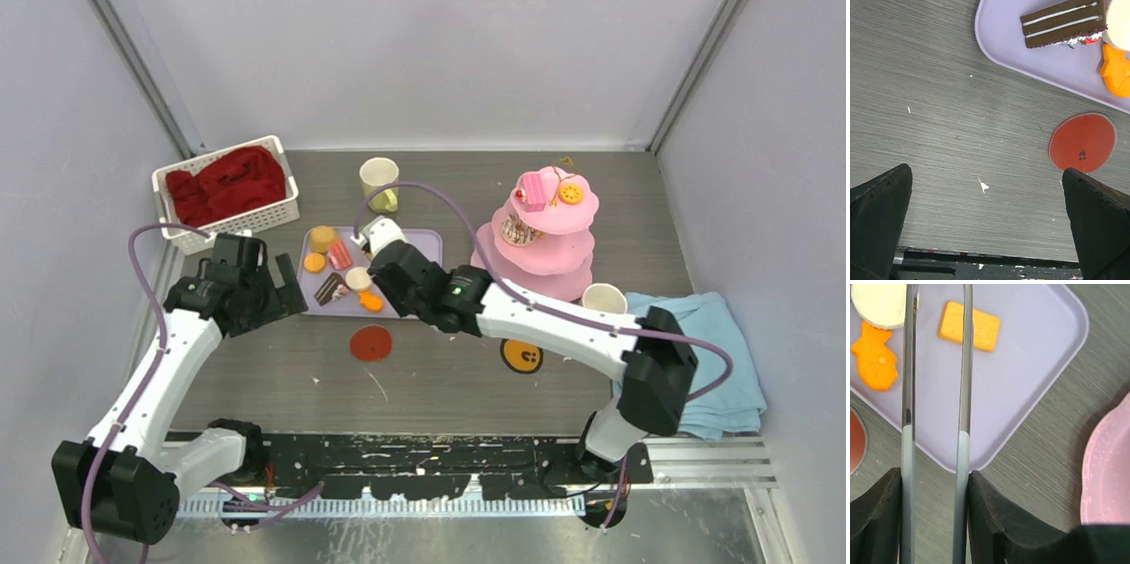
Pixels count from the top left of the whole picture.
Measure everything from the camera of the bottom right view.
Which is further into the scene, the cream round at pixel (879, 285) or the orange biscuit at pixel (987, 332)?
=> orange biscuit
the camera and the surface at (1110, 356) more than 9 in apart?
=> Yep
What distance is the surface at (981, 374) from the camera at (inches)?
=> 12.6
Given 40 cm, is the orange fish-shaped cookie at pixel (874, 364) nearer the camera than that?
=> Yep
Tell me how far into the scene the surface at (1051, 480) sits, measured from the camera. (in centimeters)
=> 34.9
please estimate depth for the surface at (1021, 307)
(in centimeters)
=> 33.7
